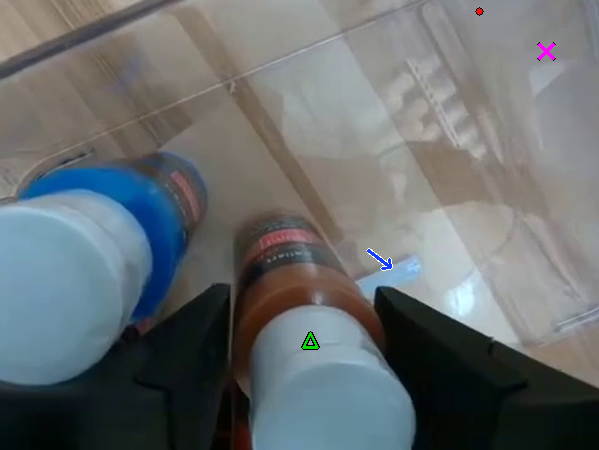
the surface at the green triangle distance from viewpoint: 71mm
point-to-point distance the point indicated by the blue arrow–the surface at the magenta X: 98mm
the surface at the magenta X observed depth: 165mm
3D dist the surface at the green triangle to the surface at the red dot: 142mm
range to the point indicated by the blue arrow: 177mm
